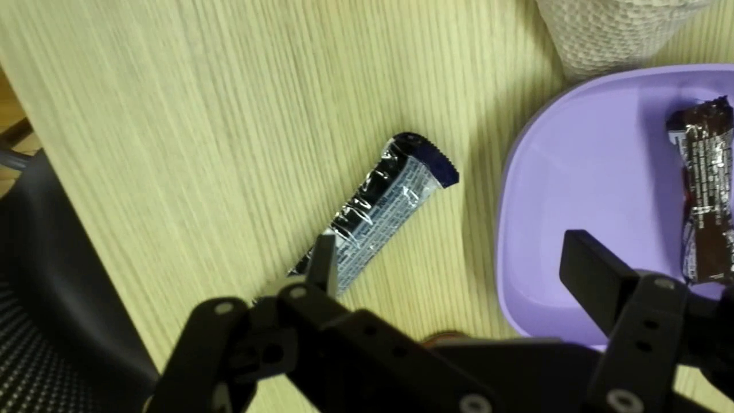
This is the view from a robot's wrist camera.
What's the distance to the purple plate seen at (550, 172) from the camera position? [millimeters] About 264 mm from the camera.
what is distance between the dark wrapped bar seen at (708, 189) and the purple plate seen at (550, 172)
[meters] Close to 0.085 m.
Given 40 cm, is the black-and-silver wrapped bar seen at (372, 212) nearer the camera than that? Yes.
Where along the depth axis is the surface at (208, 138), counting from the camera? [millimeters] I'd say 241 mm.
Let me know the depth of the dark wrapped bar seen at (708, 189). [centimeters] 24.2 cm from the camera.
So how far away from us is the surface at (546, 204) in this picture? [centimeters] Depth: 27.3 cm.
